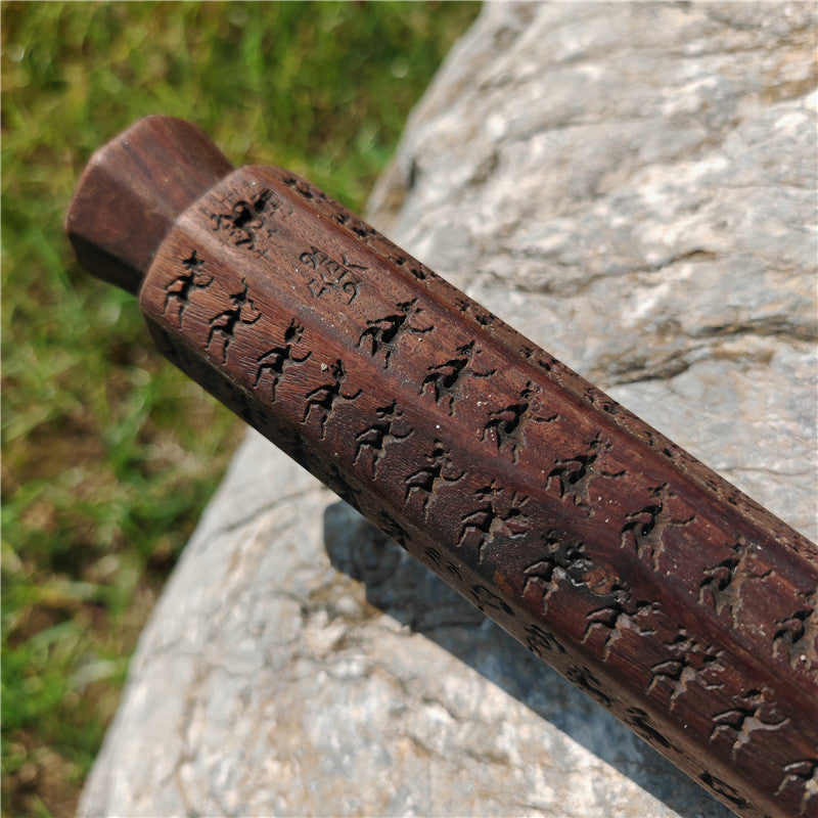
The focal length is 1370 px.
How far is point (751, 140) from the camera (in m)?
0.29
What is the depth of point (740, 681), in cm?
21.4
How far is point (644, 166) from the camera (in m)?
0.29
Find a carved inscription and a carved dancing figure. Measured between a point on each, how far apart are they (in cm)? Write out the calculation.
Carved inscription: pixel (248, 222), depth ≈ 23.0 cm
Carved dancing figure: pixel (233, 318), depth ≈ 22.8 cm
Gap across the image ≈ 1.6 cm
Depth gap = 23.0 − 22.8 = 0.2 cm
Total distance = √(gap across the image² + depth gap²) = √(1.6² + 0.2²) = 1.6 cm
